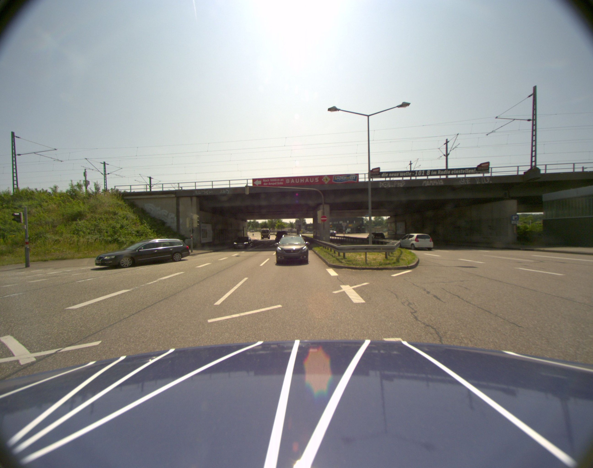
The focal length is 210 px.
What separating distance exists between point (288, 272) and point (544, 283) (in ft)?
28.5

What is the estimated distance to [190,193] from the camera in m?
24.9

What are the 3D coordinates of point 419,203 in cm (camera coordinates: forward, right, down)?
(2697, 1578, -426)

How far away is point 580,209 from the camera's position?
17.2m

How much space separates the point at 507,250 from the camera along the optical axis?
1884cm

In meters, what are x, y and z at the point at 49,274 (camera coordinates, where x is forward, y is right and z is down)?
(10.55, -12.57, 1.92)

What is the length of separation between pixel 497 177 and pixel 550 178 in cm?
419

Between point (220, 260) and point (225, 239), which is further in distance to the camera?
point (225, 239)

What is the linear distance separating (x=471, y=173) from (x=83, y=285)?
30.2 meters

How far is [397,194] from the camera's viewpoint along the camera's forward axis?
24.5 meters

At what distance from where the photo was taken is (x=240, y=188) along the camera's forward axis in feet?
80.1

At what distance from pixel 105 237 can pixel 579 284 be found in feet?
93.0

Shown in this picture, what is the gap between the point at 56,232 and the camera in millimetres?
18794

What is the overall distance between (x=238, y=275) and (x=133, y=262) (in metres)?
7.13

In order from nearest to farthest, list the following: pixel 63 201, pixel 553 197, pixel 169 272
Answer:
pixel 169 272, pixel 553 197, pixel 63 201

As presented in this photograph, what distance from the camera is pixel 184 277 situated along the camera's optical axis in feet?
27.8

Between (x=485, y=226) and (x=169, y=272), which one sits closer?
(x=169, y=272)

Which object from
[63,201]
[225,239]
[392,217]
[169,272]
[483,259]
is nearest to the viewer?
[169,272]

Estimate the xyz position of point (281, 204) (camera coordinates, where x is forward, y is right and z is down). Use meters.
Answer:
(25.91, -2.06, -3.98)

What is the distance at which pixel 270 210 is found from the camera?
32.3 metres

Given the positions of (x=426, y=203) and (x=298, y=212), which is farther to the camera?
(x=298, y=212)

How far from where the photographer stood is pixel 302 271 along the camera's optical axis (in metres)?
9.23

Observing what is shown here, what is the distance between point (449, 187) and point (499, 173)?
4262 mm
